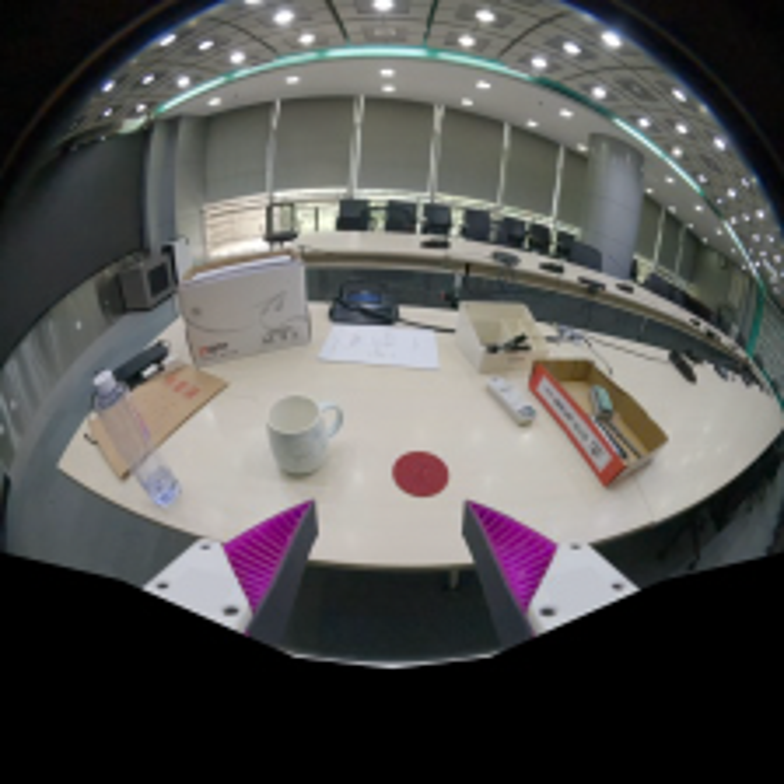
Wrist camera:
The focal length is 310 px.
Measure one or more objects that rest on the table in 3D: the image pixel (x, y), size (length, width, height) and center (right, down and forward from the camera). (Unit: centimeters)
white mug: [299, 442], [11.4, 9.1, 9.9], [-13.4, 7.6, 44.5] cm

